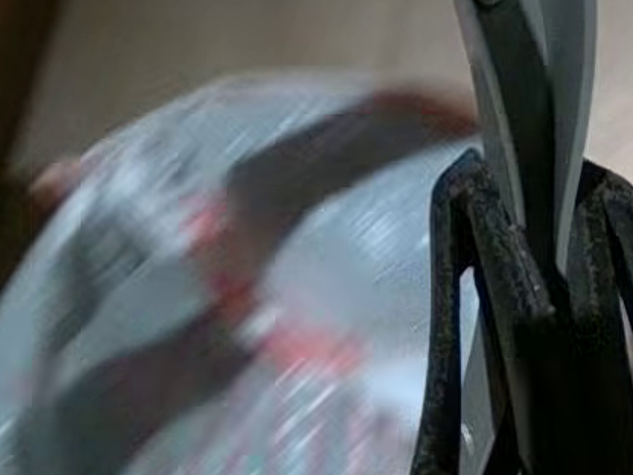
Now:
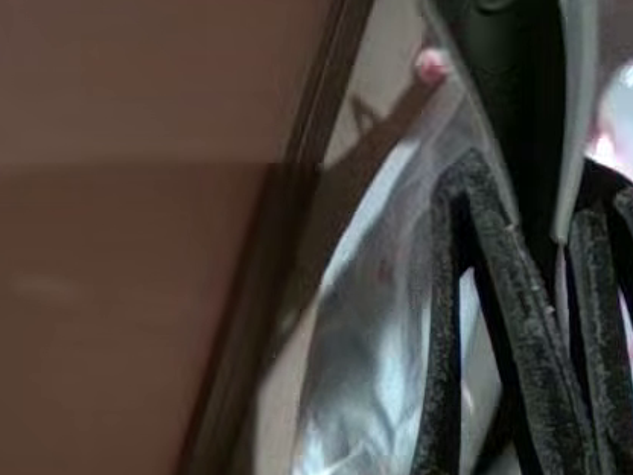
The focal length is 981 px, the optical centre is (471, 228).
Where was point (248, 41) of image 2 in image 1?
out of view
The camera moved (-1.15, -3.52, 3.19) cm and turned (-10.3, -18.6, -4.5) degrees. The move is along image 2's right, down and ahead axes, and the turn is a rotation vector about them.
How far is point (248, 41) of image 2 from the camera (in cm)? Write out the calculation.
Same point in image 1: out of view, so can't triangulate
Depth by eye ≈ 75.0 cm
